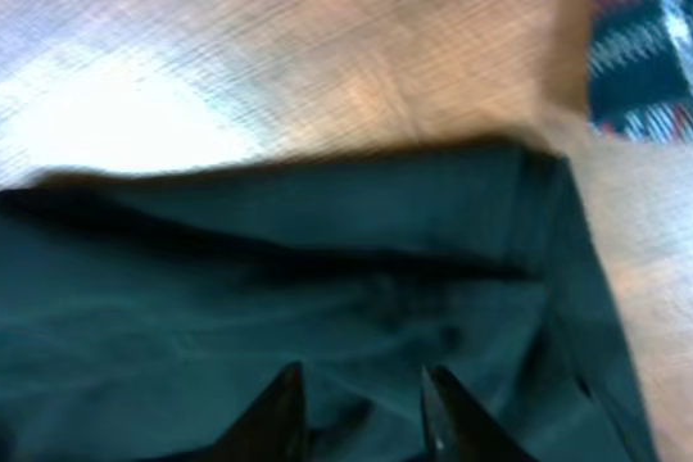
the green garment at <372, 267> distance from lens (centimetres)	14.4
